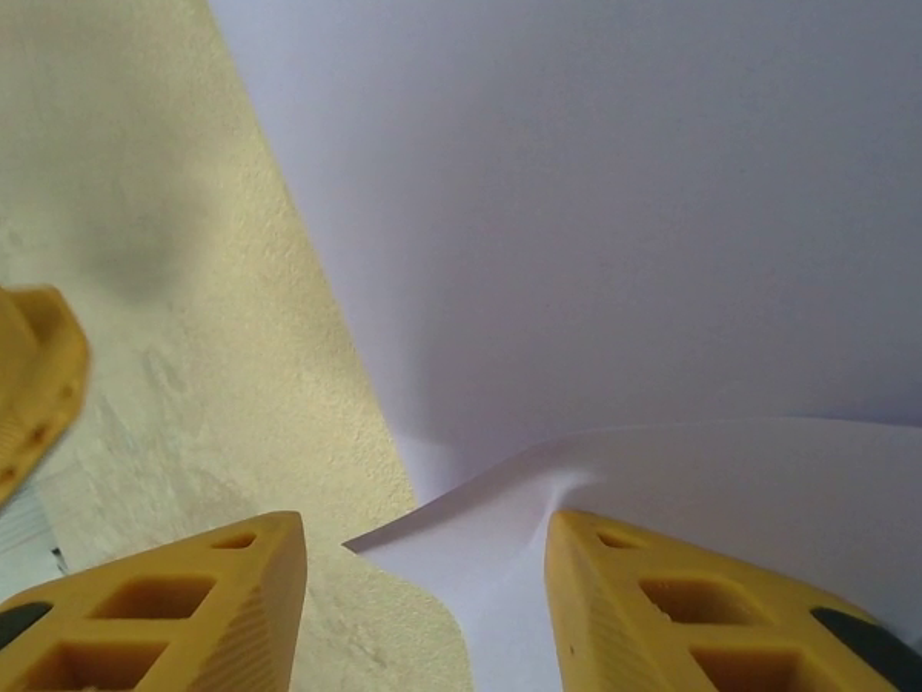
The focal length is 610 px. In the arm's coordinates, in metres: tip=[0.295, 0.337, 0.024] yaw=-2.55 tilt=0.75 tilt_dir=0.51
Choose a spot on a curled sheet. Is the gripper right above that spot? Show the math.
Curled sheet: at (815, 500)
Going straight down, the gripper lands at: (457, 516)
Error right in the image ≈ 0.045 m
Error up in the image ≈ 0.025 m
Image right, in the arm's axes = (cos(yaw), sin(yaw)) = (cos(-2.55), sin(-2.55)) = (-0.830, -0.558)
Image up, in the arm's axes = (-sin(yaw), cos(yaw)) = (0.558, -0.830)
Move = error right × image right + error up × image up = 0.045 × (-0.830, -0.558) + 0.025 × (0.558, -0.830) = (-0.023, -0.046) m
New position = tip + move = (0.295, 0.337) + (-0.023, -0.046) = (0.272, 0.291) m
Length of the move = √((-0.023)² + (-0.046)²) = 0.051 m
Lined up (within 0.02 m)? 0.051 ≥ 0.02, so no
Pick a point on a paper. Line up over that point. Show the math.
Paper: at (606, 191)
Going straight down, the gripper lands at: (457, 516)
Error right in the image ≈ 0.017 m
Error up in the image ≈ 0.055 m
Image right, in the arm's axes = (cos(yaw), sin(yaw)) = (cos(-2.55), sin(-2.55)) = (-0.830, -0.558)
Image up, in the arm's axes = (-sin(yaw), cos(yaw)) = (0.558, -0.830)
Move = error right × image right + error up × image up = 0.017 × (-0.830, -0.558) + 0.055 × (0.558, -0.830) = (0.017, -0.055) m
New position = tip + move = (0.295, 0.337) + (0.017, -0.055) = (0.312, 0.282) m
Length of the move = √(0.017² + (-0.055)²) = 0.058 m
Lined up before the move (within 0.02 m)? 0.058 ≥ 0.02, so no
